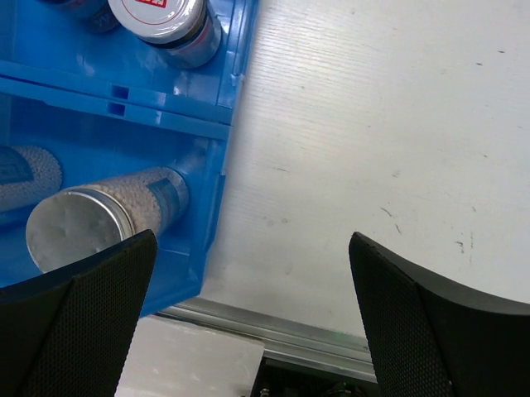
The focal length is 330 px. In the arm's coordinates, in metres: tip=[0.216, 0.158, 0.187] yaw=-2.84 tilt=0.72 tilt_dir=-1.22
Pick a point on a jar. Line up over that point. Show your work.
Jar: at (84, 219)
Going straight down, the gripper lands at: (266, 190)
Error right in the picture: about -0.094 m
Error up in the picture: about 0.002 m
Picture right, in the arm's axes = (cos(yaw), sin(yaw)) = (cos(-2.84), sin(-2.84)) = (-0.955, -0.297)
Picture up, in the arm's axes = (-sin(yaw), cos(yaw)) = (0.297, -0.955)
Move = error right * picture right + error up * picture up = -0.094 * (-0.955, -0.297) + 0.002 * (0.297, -0.955) = (0.090, 0.026) m
Target = tip + move = (0.216, 0.158) + (0.090, 0.026) = (0.306, 0.184) m
Length of the move = sqrt(0.090^2 + 0.026^2) = 0.094 m
Lined up to begin with (within 0.02 m)? 0.094 >= 0.02, so no
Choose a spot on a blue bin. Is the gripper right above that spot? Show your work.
Blue bin: at (96, 99)
Going straight down, the gripper lands at: (266, 190)
Error right in the picture: about -0.105 m
Error up in the picture: about 0.071 m
Picture right, in the arm's axes = (cos(yaw), sin(yaw)) = (cos(-2.84), sin(-2.84)) = (-0.955, -0.297)
Picture up, in the arm's axes = (-sin(yaw), cos(yaw)) = (0.297, -0.955)
Move = error right * picture right + error up * picture up = -0.105 * (-0.955, -0.297) + 0.071 * (0.297, -0.955) = (0.121, -0.037) m
Target = tip + move = (0.216, 0.158) + (0.121, -0.037) = (0.337, 0.121) m
Length of the move = sqrt(0.121^2 + (-0.037)^2) = 0.127 m
Lined up (within 0.02 m)? 0.127 >= 0.02, so no
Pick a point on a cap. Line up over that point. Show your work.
Cap: at (161, 21)
Going straight down, the gripper lands at: (266, 190)
Error right in the picture: about -0.065 m
Error up in the picture: about 0.123 m
Picture right, in the arm's axes = (cos(yaw), sin(yaw)) = (cos(-2.84), sin(-2.84)) = (-0.955, -0.297)
Picture up, in the arm's axes = (-sin(yaw), cos(yaw)) = (0.297, -0.955)
Move = error right * picture right + error up * picture up = -0.065 * (-0.955, -0.297) + 0.123 * (0.297, -0.955) = (0.099, -0.098) m
Target = tip + move = (0.216, 0.158) + (0.099, -0.098) = (0.315, 0.060) m
Length of the move = sqrt(0.099^2 + (-0.098)^2) = 0.139 m
Lined up to begin with (within 0.02 m)? 0.139 >= 0.02, so no
